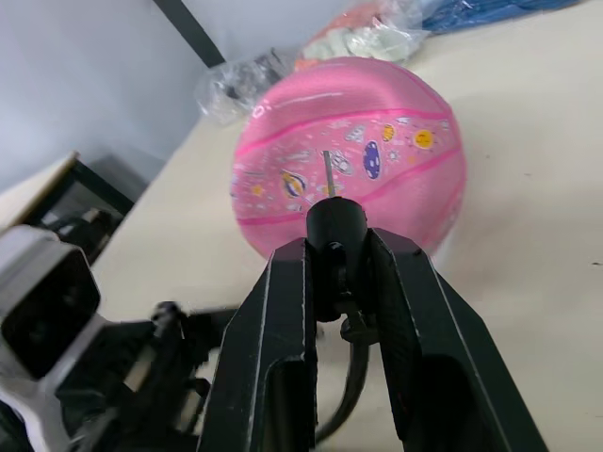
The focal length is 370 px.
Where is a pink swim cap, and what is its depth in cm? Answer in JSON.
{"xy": [388, 131], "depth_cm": 21.7}
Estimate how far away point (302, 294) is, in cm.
6.9
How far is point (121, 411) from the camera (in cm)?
14.7
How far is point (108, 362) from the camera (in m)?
0.155
